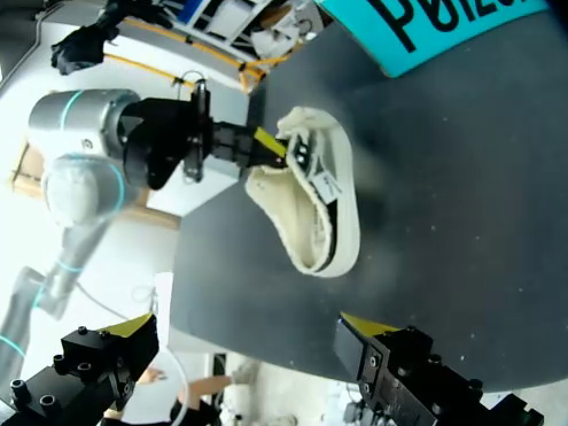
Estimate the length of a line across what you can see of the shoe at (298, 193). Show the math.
Actual size ≈ 13.0 cm
Opposite edges: (251, 198), (354, 188)
Size in the image = √((354 - 251)² + (198 - 188)²) = 103 px
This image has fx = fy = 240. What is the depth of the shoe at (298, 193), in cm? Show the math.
Distance from the camera = focal length · actual size / size in the image = 240 · 13.0 / 103 = 30.3 cm
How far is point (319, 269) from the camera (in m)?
0.251
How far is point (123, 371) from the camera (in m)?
0.073
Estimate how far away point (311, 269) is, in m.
0.254
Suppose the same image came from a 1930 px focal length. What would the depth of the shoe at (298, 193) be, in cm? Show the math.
Distance from the camera = focal length · actual size / size in the image = 1930 · 13.0 / 103 = 243.6 cm
